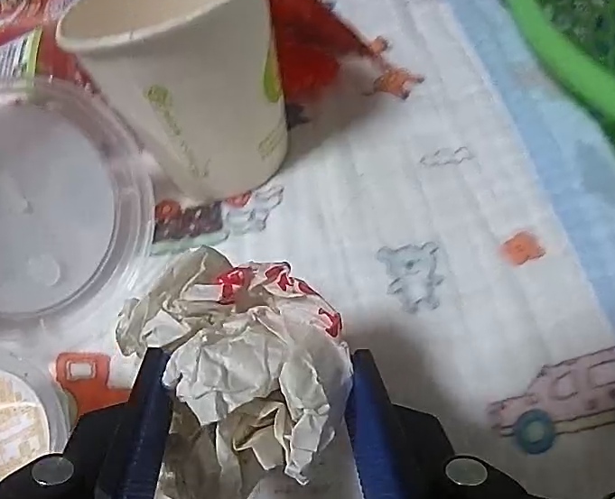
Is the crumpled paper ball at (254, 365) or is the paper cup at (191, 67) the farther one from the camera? The paper cup is more distant.
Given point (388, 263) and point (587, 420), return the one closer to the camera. Pretty sure it's point (587, 420).
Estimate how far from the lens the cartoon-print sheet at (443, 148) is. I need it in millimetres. 211 mm or so.
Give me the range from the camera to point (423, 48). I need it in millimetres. Around 255 mm.
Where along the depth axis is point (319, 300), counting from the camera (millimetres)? It's 127 mm away.
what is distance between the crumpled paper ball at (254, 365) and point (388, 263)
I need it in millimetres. It comes to 83 mm.
